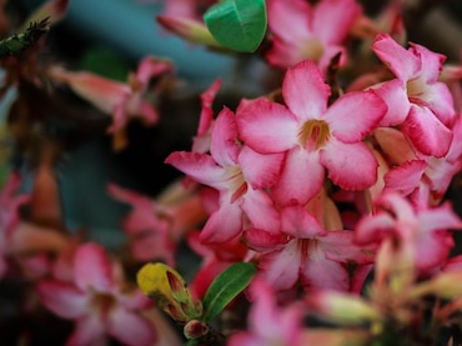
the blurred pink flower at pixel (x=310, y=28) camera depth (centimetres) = 46
